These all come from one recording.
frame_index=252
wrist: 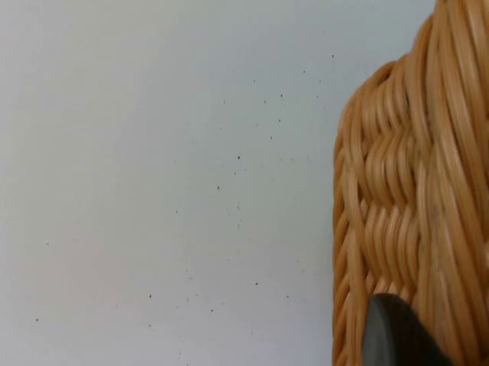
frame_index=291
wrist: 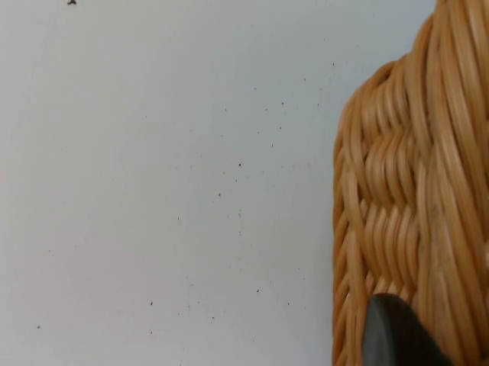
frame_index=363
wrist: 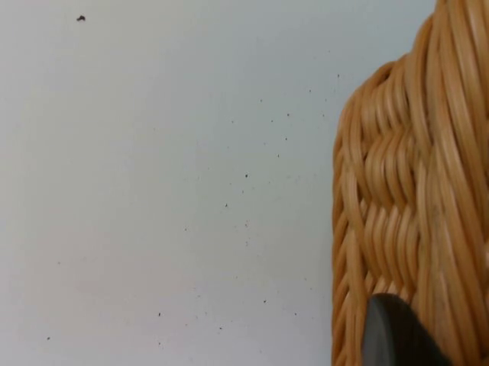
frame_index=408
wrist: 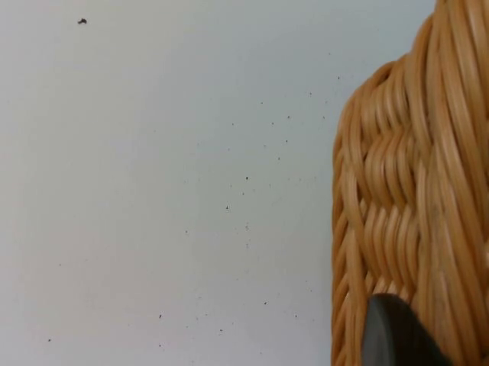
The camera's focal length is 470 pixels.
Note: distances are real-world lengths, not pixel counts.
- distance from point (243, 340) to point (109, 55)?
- 0.170 m.
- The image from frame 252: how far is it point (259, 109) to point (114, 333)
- 0.145 m.
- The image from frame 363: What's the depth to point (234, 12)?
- 0.286 m.
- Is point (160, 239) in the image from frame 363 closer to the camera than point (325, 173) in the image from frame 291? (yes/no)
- Yes.
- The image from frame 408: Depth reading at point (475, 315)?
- 0.108 m.
